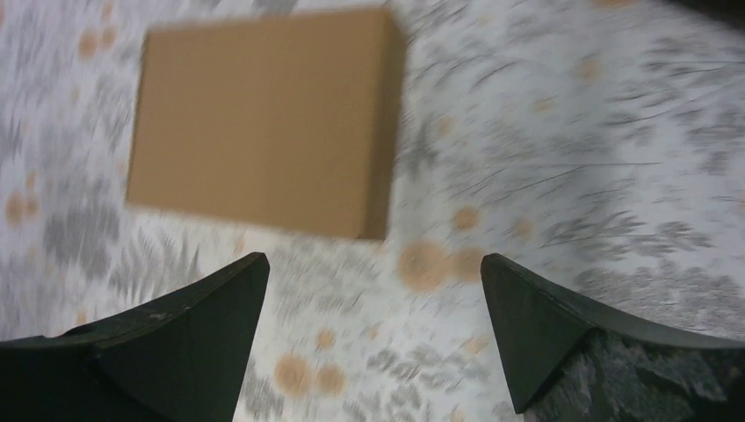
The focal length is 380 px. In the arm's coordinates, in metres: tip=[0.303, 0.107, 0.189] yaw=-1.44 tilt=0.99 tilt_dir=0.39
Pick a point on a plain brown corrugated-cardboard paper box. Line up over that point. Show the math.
Plain brown corrugated-cardboard paper box: at (270, 98)
Where the gripper would land: (456, 250)
Offset right in the picture ≈ -0.141 m
Offset up in the picture ≈ 0.127 m
Picture right, in the arm's axes = (cos(yaw), sin(yaw)) = (cos(-1.44), sin(-1.44)) = (0.130, -0.991)
Picture up, in the arm's axes = (-sin(yaw), cos(yaw)) = (0.991, 0.130)
Move = offset right × picture right + offset up × picture up = -0.141 × (0.130, -0.991) + 0.127 × (0.991, 0.130) = (0.108, 0.156) m
New position = tip + move = (0.303, 0.107) + (0.108, 0.156) = (0.411, 0.263) m
Distance to move = √(0.108² + 0.156²) = 0.190 m
Lined up before moving (within 0.02 m)? 0.190 ≥ 0.02, so no
